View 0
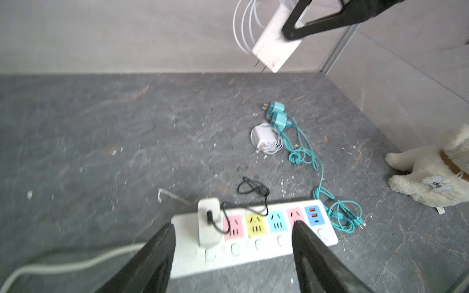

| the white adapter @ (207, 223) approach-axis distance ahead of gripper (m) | 0.093 |
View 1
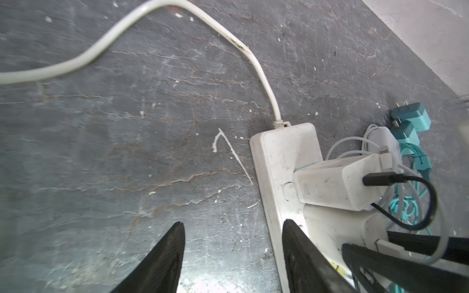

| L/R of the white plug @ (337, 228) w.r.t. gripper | right |
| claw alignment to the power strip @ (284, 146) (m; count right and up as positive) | 0.056, 0.000 |
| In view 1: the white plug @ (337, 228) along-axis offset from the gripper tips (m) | 0.030 |
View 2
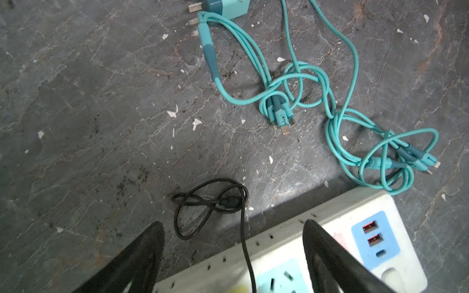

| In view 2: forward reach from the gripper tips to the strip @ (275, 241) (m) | 0.021 |
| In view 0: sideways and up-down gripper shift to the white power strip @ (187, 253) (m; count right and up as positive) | -0.070, -0.170 |
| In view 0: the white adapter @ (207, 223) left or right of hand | left |
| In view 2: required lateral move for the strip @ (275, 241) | right |
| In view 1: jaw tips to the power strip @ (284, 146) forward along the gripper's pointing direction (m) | 0.093 |
